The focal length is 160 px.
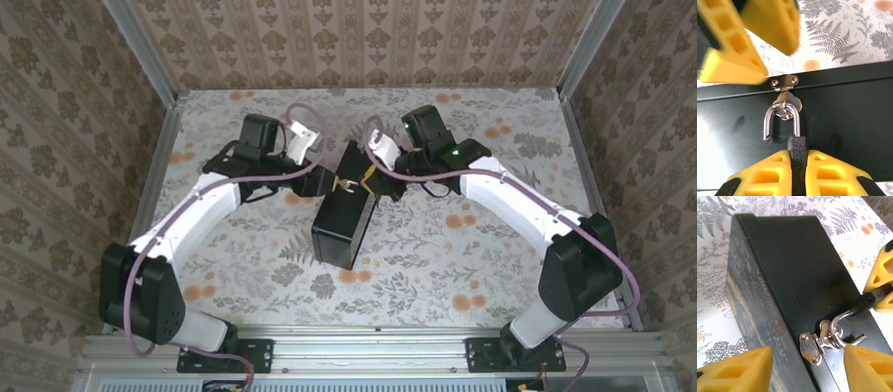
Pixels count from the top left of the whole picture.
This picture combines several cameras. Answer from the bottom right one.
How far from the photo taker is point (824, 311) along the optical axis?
124 millimetres

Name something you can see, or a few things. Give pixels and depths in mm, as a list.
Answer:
- padlock (865, 303): 117 mm
- hasp (810, 348): 108 mm

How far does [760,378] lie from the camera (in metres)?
0.072

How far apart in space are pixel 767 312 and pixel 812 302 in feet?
0.126

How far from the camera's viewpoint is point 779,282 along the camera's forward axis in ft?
0.388

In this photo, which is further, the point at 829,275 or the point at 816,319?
the point at 829,275

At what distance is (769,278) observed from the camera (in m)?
0.116

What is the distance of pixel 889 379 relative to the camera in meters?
0.055

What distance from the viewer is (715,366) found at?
7.0cm

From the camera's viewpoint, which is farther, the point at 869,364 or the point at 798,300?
the point at 798,300

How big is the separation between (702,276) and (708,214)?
0.438ft

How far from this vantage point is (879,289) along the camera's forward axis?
11.3 centimetres

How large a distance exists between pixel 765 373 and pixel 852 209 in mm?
590

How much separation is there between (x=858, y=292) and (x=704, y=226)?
12.07 inches

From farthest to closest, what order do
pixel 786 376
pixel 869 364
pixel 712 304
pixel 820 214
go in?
pixel 820 214
pixel 712 304
pixel 786 376
pixel 869 364

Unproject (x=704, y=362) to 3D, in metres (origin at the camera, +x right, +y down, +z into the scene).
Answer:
(-0.128, 0.097, 0.233)

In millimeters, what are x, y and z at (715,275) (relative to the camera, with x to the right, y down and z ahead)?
(-137, -32, 283)

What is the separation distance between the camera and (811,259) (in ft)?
0.459
